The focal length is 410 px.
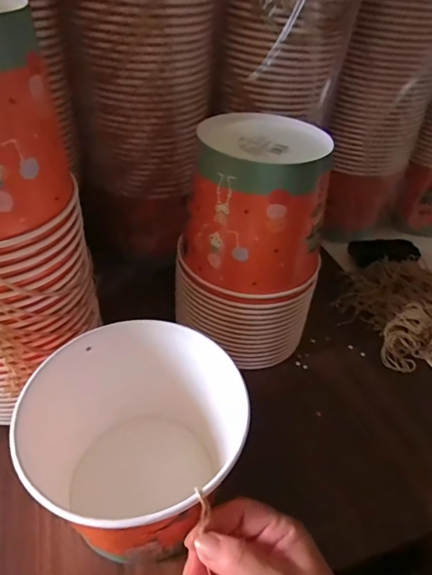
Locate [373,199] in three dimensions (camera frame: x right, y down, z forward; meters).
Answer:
(0.261, -0.145, 0.683)

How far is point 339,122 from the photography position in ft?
1.913

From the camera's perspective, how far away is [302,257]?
16.31 inches

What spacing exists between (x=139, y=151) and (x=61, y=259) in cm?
21.1

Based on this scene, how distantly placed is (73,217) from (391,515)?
1.352ft

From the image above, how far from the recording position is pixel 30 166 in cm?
28.8

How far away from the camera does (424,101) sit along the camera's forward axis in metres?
0.567

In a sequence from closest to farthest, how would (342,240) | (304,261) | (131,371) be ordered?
1. (131,371)
2. (304,261)
3. (342,240)

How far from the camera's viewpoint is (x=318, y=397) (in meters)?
0.488

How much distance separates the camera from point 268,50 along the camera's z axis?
0.461 m

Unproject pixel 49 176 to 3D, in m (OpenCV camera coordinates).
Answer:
(-0.125, -0.083, 0.307)

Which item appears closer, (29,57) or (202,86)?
(29,57)

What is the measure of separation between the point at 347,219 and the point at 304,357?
305 millimetres

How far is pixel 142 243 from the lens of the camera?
61.0 centimetres

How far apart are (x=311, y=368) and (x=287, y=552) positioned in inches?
10.79

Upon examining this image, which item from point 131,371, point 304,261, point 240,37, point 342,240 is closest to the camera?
point 131,371

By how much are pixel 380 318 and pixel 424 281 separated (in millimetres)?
96

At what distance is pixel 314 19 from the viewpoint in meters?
0.448

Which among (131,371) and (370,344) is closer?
(131,371)

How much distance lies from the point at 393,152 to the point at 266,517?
54.1 cm

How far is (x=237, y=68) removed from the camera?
49.3cm

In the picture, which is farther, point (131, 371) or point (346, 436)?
point (346, 436)

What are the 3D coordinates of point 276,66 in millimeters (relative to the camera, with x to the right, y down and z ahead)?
(67, -247, 462)
